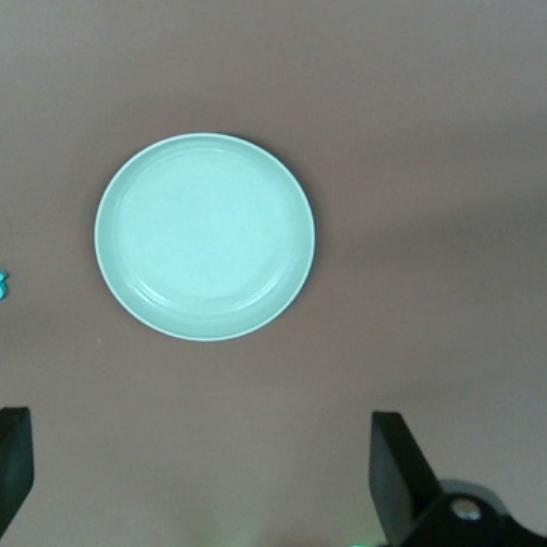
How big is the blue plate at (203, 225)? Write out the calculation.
Physical size ≈ 19.8 cm
Opposite edges: (95, 237), (313, 237)
Apparent size = 313 − 95 = 218 px
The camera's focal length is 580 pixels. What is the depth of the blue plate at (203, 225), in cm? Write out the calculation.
Depth = focal length × physical size ÷ apparent size = 580 × 19.8 ÷ 218 = 52.7 cm
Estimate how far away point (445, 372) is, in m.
0.593
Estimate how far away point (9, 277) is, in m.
0.561
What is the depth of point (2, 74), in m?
0.506
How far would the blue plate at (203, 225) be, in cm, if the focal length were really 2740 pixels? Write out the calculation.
Depth = focal length × physical size ÷ apparent size = 2740 × 19.8 ÷ 218 = 248.9 cm
